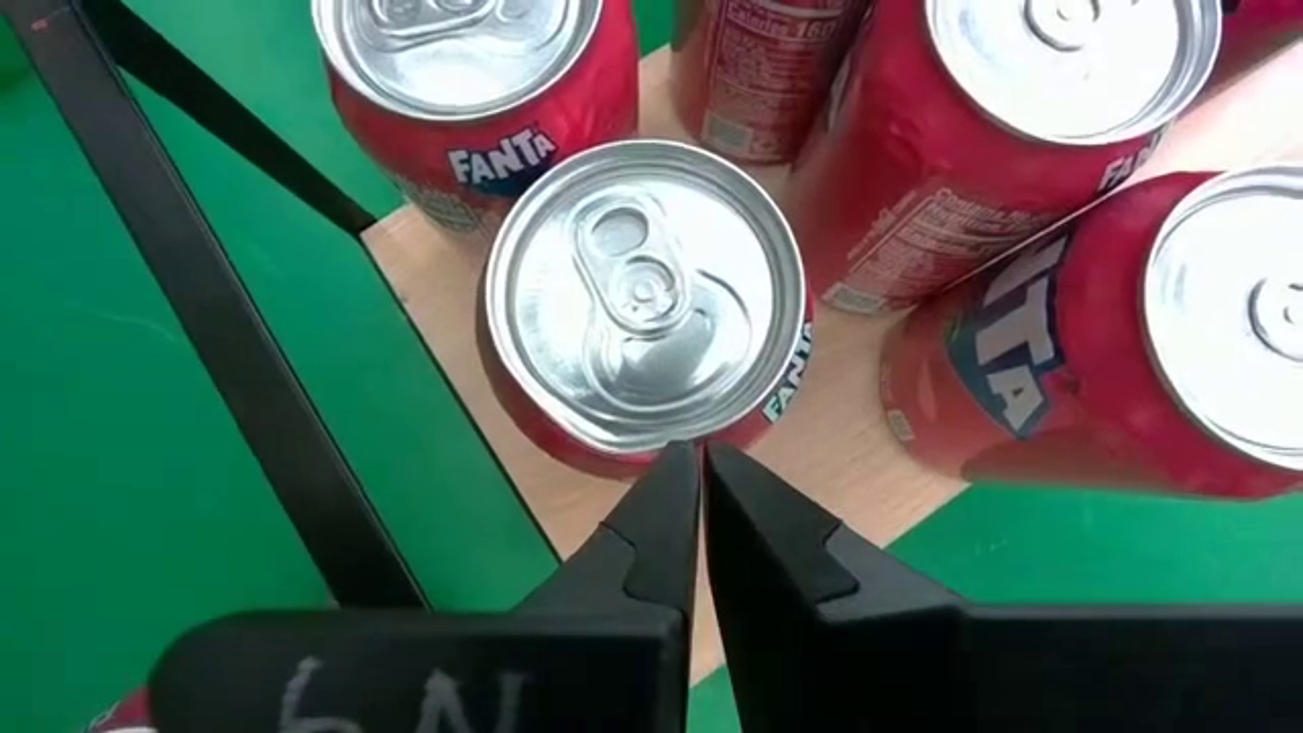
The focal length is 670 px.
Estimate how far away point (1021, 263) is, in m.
0.15
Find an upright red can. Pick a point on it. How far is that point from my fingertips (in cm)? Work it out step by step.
Where the fingertips would meet: at (711, 474), depth ≈ 10.9 cm
Upright red can: at (642, 296), depth ≈ 11.5 cm
Ahead = object depth - fingertip depth = 11.5 - 10.9 = 0.6 cm
Right of the fingertips ≈ -1.1 cm
Down from the fingertips ≈ -3.0 cm
Total distance = √(ahead² + right² + down²) = √(0.6² + (-1.1)² + (-3.0)²) = 3.3 cm
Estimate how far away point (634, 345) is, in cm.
11.5
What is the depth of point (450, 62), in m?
0.12
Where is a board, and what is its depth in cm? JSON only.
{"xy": [894, 459], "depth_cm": 23.1}
